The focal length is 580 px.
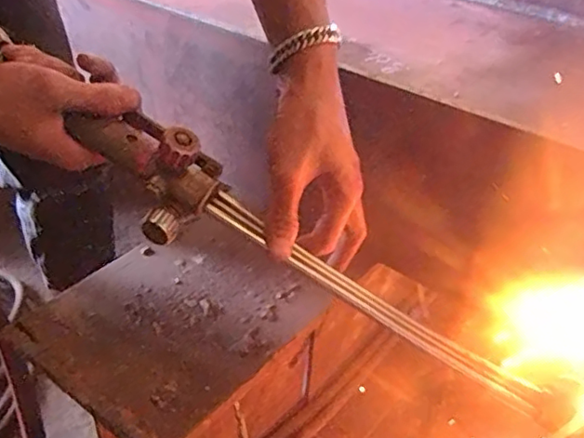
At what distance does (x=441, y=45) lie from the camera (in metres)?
0.78

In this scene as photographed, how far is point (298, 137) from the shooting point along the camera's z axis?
38.1cm

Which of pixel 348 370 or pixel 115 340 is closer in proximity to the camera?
pixel 115 340

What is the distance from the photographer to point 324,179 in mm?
413

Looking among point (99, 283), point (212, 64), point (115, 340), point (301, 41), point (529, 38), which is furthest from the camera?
point (529, 38)

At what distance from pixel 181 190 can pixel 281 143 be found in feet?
0.26

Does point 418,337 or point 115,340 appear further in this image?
point 115,340

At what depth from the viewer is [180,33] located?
0.61 meters

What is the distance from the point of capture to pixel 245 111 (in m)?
0.60

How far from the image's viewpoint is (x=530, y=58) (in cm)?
76.8

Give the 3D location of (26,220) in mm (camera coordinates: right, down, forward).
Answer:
(-317, 3, 681)

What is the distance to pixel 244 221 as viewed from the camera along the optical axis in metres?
0.42

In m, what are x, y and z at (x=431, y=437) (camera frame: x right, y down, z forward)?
(0.207, 0.327, 0.857)

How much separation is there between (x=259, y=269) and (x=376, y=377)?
0.45 meters

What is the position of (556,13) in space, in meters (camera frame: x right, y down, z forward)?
(0.355, -0.274, 0.841)

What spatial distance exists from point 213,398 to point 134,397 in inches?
2.44

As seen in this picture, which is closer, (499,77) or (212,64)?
(212,64)

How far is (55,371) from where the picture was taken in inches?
17.82

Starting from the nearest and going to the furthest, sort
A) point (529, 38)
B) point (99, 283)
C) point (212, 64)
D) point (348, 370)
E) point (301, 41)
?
point (301, 41)
point (99, 283)
point (212, 64)
point (529, 38)
point (348, 370)

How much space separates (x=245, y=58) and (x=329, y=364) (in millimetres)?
498

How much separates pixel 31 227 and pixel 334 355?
1.544ft

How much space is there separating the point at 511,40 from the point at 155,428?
661mm

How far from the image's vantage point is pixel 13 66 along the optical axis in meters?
0.38
